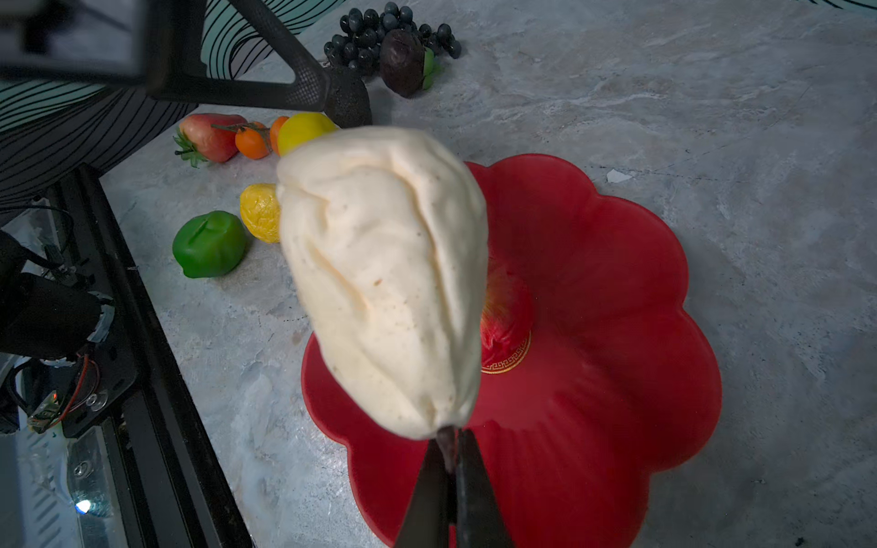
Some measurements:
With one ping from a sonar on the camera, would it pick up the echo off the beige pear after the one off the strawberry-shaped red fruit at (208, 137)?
no

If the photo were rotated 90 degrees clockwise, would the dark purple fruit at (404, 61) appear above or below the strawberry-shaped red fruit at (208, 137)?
below

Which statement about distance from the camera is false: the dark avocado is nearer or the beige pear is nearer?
the dark avocado is nearer

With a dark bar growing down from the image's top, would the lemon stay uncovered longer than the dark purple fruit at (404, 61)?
yes

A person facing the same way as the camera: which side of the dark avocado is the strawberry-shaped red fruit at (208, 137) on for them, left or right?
left

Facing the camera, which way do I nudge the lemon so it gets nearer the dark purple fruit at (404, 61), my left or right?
left

